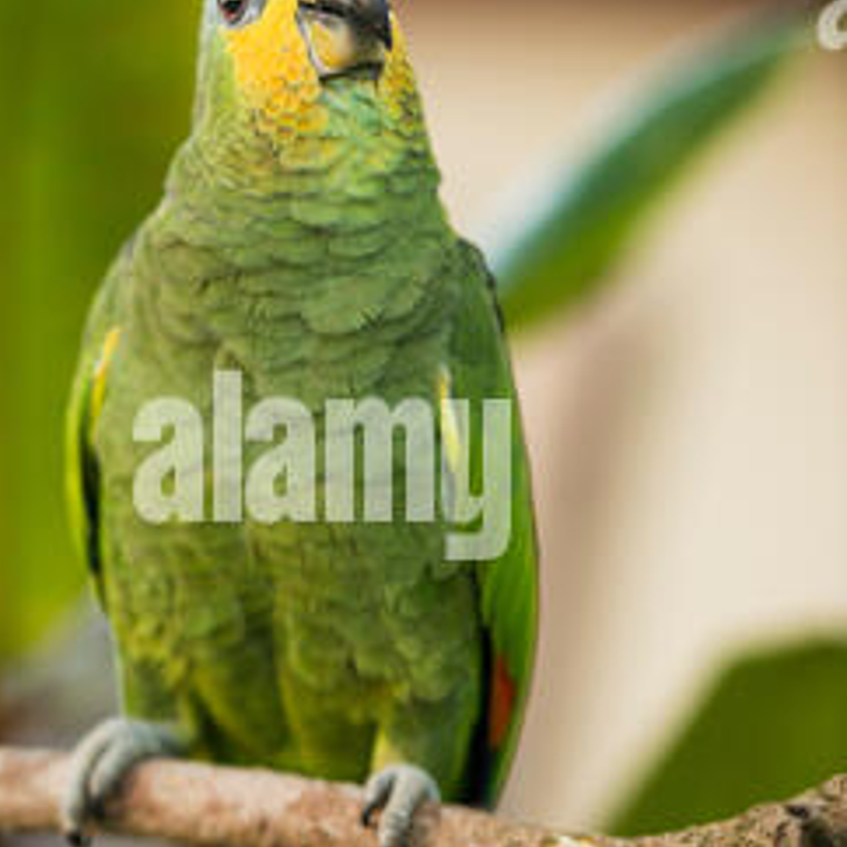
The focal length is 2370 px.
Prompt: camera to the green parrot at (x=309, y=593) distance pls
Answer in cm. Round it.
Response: The green parrot at (x=309, y=593) sits about 63 cm away.

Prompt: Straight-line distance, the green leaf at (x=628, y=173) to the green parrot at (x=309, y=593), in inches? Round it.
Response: Straight line: 6 in.

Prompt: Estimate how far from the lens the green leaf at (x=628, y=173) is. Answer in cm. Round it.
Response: Around 66 cm.

